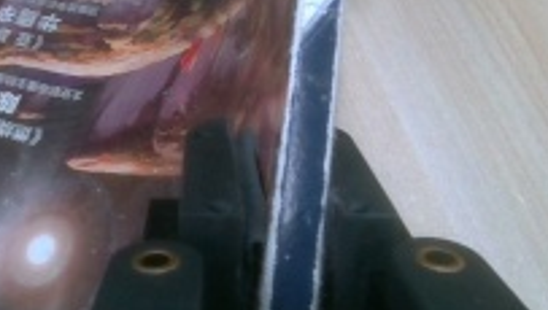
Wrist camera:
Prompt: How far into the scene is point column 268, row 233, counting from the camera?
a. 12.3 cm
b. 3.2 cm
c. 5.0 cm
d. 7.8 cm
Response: d

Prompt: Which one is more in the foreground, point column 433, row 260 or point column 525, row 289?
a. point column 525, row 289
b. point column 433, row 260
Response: b

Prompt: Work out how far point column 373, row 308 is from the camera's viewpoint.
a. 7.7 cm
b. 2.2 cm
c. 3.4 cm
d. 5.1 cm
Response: a

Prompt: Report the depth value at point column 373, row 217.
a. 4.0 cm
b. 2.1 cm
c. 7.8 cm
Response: c

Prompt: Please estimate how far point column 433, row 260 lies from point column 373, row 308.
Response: 1.0 cm

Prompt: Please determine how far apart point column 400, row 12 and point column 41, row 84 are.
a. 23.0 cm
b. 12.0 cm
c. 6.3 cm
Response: b

